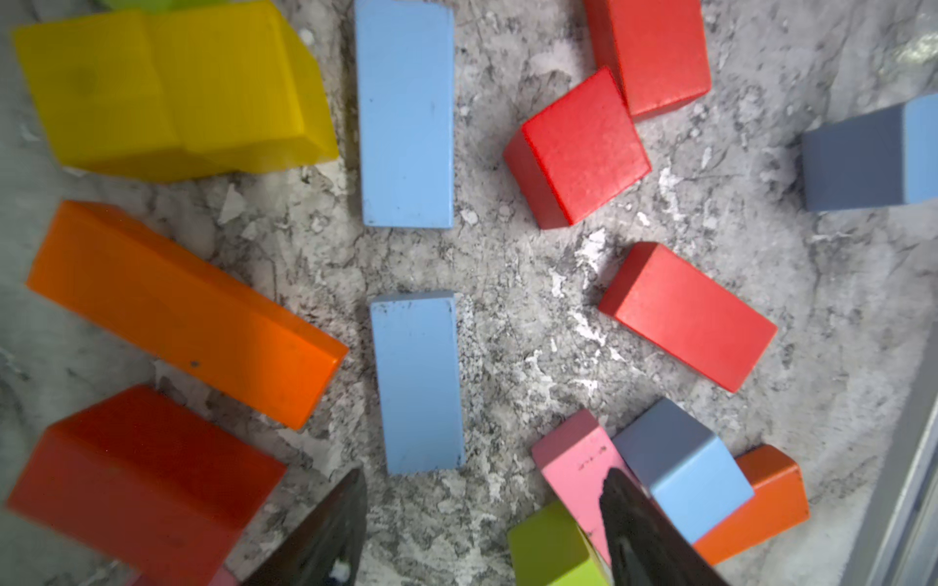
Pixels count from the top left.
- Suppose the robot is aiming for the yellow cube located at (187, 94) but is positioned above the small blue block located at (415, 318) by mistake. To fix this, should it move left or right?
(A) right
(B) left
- (B) left
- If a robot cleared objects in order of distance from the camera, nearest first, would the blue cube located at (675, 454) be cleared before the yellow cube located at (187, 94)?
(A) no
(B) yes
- (A) no
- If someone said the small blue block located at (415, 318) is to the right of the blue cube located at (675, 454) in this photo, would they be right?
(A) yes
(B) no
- (B) no
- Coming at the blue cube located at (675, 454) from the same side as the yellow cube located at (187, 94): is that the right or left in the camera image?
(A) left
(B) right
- (A) left
